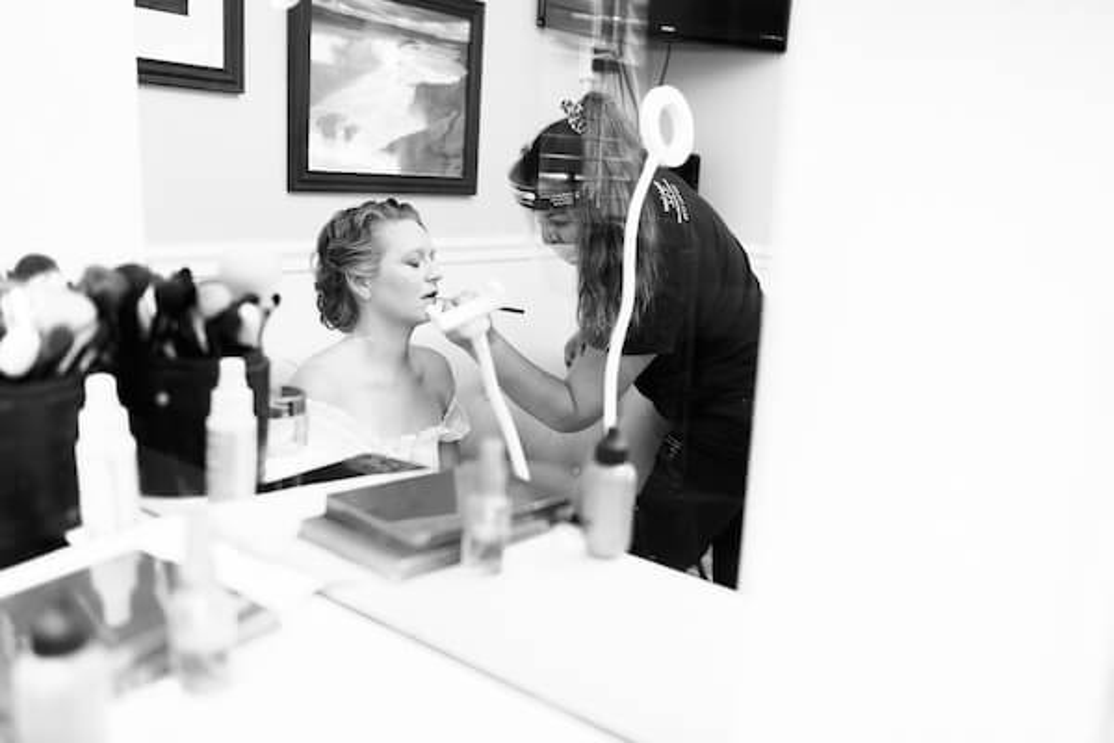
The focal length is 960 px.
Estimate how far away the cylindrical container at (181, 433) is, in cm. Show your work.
Edge pixels: (198, 357), (198, 496)
True size: about 14.7 cm
Size in pixels = 496 - 357 = 139 px
Depth = focal length * true size / size in pixels = 960 * 14.7 / 139 = 101.5 cm
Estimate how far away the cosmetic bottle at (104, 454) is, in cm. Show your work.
Edge pixels: (98, 373), (112, 533)
True size: about 16.8 cm
Size in pixels = sqrt((112 - 98)^2 + (533 - 373)^2) = 161 px
Depth = focal length * true size / size in pixels = 960 * 16.8 / 161 = 100.2 cm
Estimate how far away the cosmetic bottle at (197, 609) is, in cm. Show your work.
Edge pixels: (192, 507), (208, 692)
True size: about 14.6 cm
Size in pixels = sqrt((208 - 192)^2 + (692 - 507)^2) = 186 px
Depth = focal length * true size / size in pixels = 960 * 14.6 / 186 = 75.4 cm
